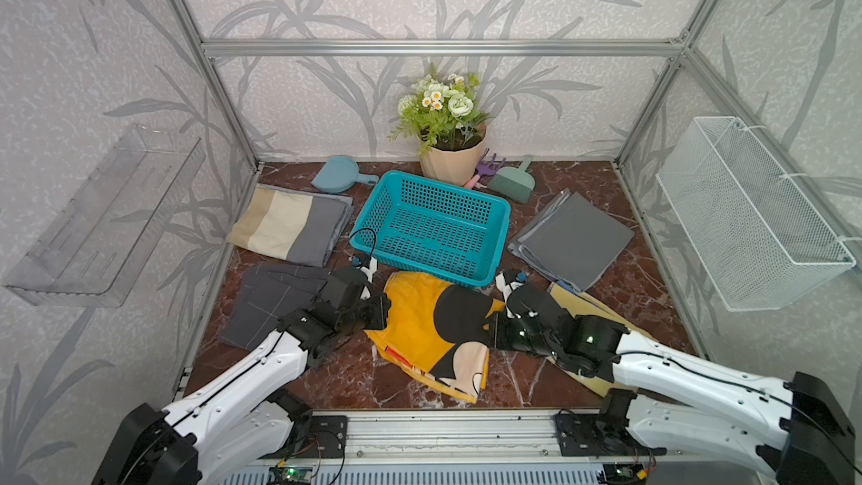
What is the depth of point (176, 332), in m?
0.90
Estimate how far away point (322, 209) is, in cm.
108.5
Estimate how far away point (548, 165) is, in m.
1.23
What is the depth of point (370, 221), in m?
1.00
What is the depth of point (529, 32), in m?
0.96
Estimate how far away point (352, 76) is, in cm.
105.6
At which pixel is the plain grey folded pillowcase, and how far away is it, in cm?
(569, 229), 108.6 cm
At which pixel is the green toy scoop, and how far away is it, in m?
(515, 182), 1.171 m
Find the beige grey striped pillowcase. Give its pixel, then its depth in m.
(292, 225), 1.063 m
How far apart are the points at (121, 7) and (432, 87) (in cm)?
62.5
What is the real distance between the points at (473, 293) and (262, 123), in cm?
79.3
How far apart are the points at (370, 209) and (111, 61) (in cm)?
59.4
